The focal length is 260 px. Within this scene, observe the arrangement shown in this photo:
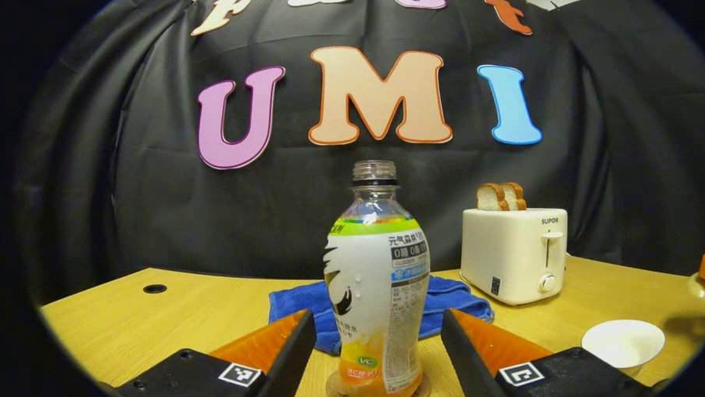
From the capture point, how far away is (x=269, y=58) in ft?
1.880

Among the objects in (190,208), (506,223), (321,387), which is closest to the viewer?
(321,387)

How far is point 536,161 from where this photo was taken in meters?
0.580

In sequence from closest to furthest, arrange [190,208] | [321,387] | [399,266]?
[399,266] → [321,387] → [190,208]

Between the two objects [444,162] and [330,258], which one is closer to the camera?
[330,258]

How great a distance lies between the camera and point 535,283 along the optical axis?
26.4 centimetres

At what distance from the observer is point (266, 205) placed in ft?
1.839

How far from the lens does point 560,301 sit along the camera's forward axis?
255 millimetres

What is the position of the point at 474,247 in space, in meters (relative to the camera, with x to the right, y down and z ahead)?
(0.208, 0.096, 0.384)

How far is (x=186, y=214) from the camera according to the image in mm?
552

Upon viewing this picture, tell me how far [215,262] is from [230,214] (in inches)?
5.87

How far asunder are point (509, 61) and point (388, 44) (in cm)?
42.0

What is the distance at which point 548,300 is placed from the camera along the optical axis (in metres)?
0.271

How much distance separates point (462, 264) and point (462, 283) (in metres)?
0.101

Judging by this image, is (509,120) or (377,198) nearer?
(377,198)

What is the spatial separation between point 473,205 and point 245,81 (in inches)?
27.85

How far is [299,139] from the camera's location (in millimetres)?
563

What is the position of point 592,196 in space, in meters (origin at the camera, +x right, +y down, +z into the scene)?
(0.828, -0.018, 0.574)

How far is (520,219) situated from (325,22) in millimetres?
774

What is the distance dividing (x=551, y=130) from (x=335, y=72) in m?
0.686

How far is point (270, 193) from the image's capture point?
561 mm

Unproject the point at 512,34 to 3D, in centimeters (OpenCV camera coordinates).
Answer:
(58.4, -73.6, 61.2)

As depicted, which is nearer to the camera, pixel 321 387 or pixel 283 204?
pixel 321 387
